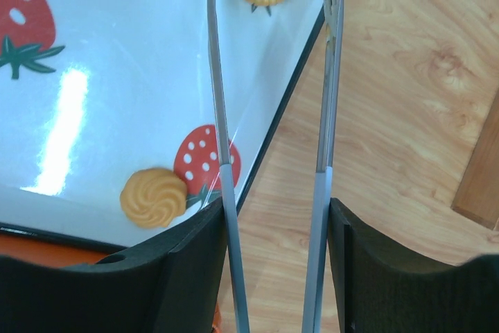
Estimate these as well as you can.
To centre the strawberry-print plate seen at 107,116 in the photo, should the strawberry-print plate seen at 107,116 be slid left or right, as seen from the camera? right
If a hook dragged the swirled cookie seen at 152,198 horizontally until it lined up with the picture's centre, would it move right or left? right
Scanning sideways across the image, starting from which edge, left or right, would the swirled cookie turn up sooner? left
